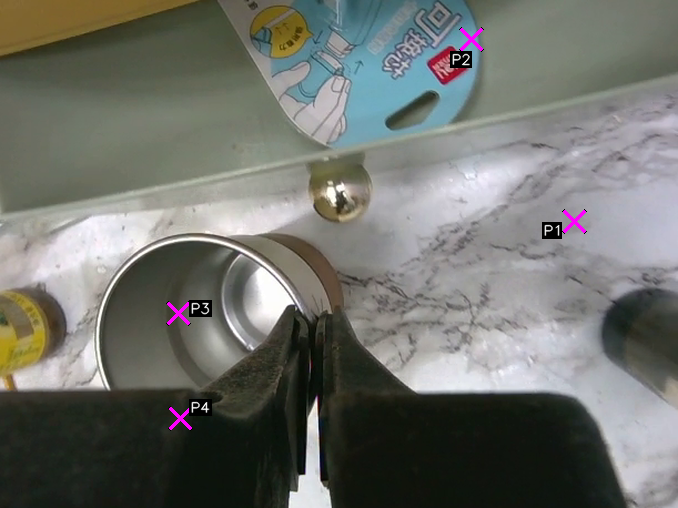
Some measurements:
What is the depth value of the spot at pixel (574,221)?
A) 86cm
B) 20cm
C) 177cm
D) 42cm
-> B
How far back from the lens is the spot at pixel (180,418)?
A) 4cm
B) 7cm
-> A
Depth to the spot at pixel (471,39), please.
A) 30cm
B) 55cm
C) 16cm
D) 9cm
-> C
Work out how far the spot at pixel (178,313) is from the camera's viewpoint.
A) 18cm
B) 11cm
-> A
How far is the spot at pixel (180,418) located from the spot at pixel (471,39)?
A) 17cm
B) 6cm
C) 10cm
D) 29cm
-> A
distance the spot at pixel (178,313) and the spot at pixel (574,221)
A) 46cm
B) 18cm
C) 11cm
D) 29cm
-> B
